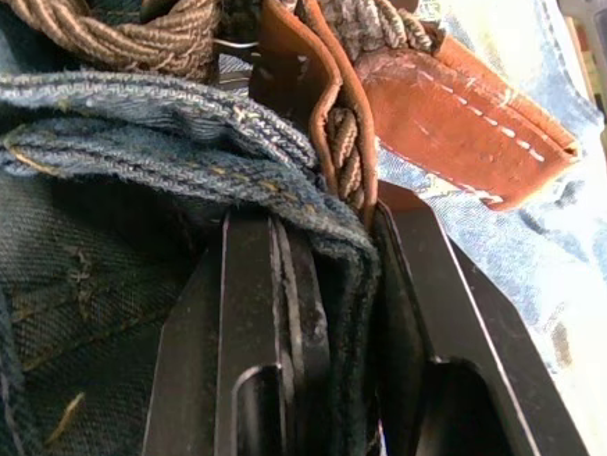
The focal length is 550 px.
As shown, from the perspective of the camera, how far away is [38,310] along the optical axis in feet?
0.263

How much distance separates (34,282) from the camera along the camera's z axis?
0.266ft

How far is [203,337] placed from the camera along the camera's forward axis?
0.062 metres

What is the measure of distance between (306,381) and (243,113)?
3.5cm

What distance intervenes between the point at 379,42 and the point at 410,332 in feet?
0.164

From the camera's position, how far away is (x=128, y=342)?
8.9 centimetres

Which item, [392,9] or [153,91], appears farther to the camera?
[392,9]

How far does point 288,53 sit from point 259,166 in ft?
0.067

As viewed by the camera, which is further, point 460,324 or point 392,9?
point 392,9

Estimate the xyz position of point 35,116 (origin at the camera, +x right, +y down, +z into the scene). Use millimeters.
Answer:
(-40, -17, 78)

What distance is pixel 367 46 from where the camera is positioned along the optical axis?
0.293 ft

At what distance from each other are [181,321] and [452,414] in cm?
3.2

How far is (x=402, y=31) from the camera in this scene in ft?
0.294

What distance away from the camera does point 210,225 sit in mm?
83

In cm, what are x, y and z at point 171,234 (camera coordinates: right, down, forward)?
(-2.3, 0.1, 9.2)

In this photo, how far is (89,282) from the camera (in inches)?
3.45

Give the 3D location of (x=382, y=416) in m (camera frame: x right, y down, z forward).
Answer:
(0.010, 0.024, 0.072)

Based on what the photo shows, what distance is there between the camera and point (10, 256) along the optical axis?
3.14 inches

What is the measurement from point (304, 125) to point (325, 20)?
1.9 centimetres

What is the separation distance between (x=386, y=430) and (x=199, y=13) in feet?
0.210
